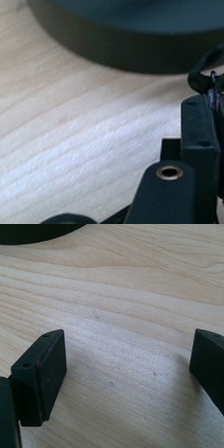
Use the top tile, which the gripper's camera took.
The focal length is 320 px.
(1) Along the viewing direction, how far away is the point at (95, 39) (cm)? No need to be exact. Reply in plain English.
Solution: From where the picture was taken, the point at (95, 39) is about 14 cm away.
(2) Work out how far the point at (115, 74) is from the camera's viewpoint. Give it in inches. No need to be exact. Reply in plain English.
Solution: The camera sees the point at (115, 74) at a depth of 6 in.
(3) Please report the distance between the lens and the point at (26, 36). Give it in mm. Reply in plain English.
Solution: The depth of the point at (26, 36) is 169 mm.
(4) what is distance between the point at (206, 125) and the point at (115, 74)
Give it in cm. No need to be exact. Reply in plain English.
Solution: A string stretched from the point at (206, 125) to the point at (115, 74) would measure 7 cm.
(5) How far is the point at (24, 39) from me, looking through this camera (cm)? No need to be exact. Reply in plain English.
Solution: The depth of the point at (24, 39) is 17 cm.
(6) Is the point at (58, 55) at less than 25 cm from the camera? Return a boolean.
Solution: True
